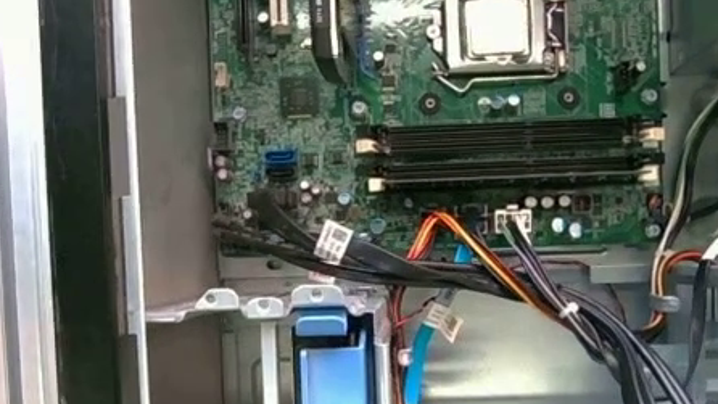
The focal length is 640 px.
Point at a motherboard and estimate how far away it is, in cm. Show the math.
Pixel: (433, 45)
Endpoints: (213, 67), (660, 67)
Apparent size = 660 − 213 = 447 px
Real size ≈ 24.4 cm
Distance = focal length × real size ÷ apparent size = 640 × 24.4 ÷ 447 = 34.9 cm
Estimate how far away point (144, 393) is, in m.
0.206
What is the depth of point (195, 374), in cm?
32.1
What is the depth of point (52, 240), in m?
0.199
